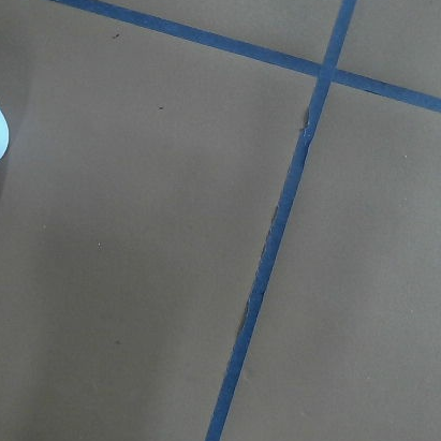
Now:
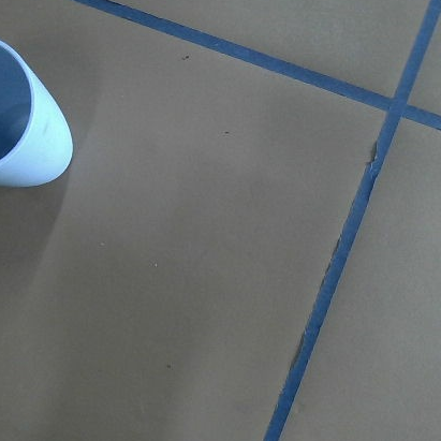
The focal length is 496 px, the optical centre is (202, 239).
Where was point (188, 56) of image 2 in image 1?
[118, 34]
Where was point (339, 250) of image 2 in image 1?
[278, 217]
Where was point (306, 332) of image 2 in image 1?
[250, 299]
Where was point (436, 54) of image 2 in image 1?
[362, 17]
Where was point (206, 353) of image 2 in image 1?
[154, 327]
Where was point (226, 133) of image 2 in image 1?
[161, 109]
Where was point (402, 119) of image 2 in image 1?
[333, 84]
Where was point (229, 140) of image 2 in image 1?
[163, 115]
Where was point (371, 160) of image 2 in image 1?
[304, 126]
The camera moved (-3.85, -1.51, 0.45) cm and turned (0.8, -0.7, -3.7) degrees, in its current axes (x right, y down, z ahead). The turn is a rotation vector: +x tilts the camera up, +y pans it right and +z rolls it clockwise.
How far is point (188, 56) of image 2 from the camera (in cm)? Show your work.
Match in image 1: (118, 34)
Lens distortion: small
Without the rotation = (118, 34) rotated by (-0.8, 0.7, 3.7) degrees = (138, 38)
Shift in x = 138 - 188 = -50 px
Pixels from centre = 138 - 202 = -64 px
Depth = (focal length * move right - pixels from centre * move ahead) / shift = (496 * (-3.85) - (-64) * 0.45) / (-50) = (-1909.6 - (-28.8)) / (-50) = -1880.8 / (-50) = 37.6 cm
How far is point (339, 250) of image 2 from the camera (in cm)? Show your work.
Match in image 1: (278, 217)
Lens distortion: small
Without the rotation = (278, 217) rotated by (-0.8, 0.7, 3.7) degrees = (285, 229)
Shift in x = 285 - 339 = -54 px
Pixels from centre = 285 - 202 = 83 px
Depth = (focal length * move right - pixels from centre * move ahead) / shift = (496 * (-3.85) - 83 * 0.45) / (-54) = (-1909.6 - 37.35) / (-54) = -1946.95 / (-54) = 36.1 cm
